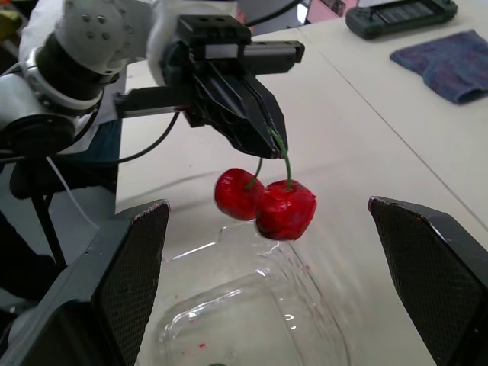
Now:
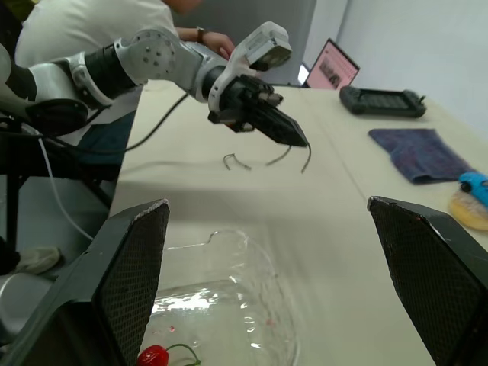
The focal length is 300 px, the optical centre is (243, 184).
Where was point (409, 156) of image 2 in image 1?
[447, 72]
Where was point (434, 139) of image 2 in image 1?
[475, 43]
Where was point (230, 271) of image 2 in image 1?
[255, 264]
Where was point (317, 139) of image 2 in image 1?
[330, 81]
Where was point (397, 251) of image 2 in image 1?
on the gripper
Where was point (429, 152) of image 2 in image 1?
[472, 60]
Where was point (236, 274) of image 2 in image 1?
[263, 266]
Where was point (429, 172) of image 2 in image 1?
[477, 85]
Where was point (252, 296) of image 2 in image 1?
[286, 288]
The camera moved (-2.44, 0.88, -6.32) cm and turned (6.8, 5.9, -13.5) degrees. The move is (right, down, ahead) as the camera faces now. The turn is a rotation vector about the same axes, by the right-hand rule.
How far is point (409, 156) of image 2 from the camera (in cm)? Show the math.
Match in image 1: (447, 72)
Lens distortion: small
Without the rotation = (447, 72) rotated by (-6.8, -5.9, 13.5) degrees = (415, 158)
Shift in x = 415 − 409 = 6 px, too small to triangulate
Depth by eye ≈ 57.2 cm
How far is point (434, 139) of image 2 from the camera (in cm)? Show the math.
Match in image 1: (475, 43)
Lens distortion: small
Without the rotation = (475, 43) rotated by (-6.8, -5.9, 13.5) degrees = (442, 140)
Shift in x = 442 − 434 = 8 px, too small to triangulate
Depth by eye ≈ 64.3 cm
